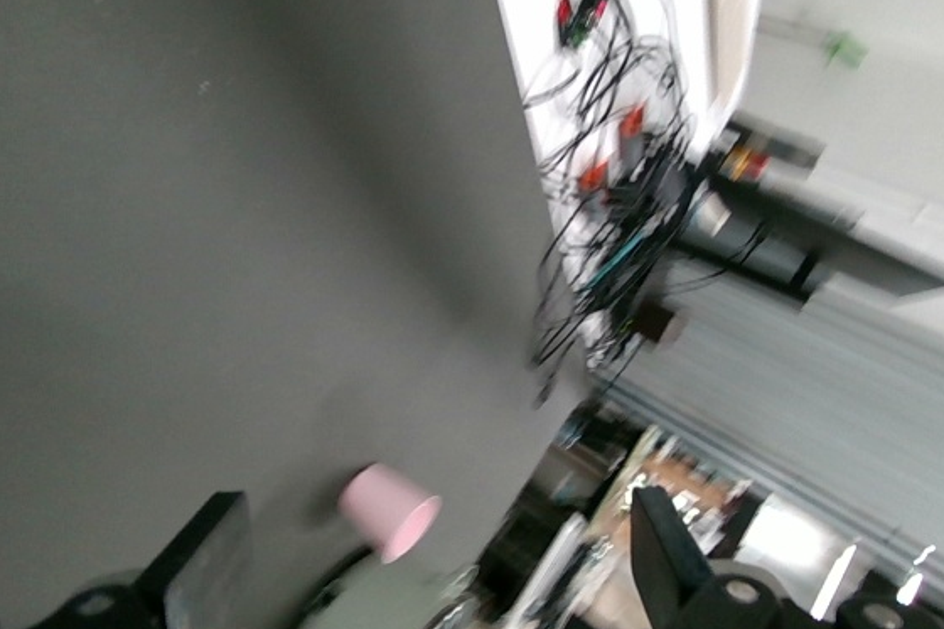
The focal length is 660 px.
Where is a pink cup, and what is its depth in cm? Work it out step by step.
Location: (383, 503)
Edge pixels: (356, 475), (420, 539)
Size in the image = sqrt((420 - 356)^2 + (539 - 475)^2) = 91 px
Physical size: about 9.9 cm
Distance from the camera = focal length * physical size / size in the image = 660 * 9.9 / 91 = 71.8 cm
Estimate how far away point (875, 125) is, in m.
2.20
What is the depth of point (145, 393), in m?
0.43
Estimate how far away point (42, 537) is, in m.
0.41
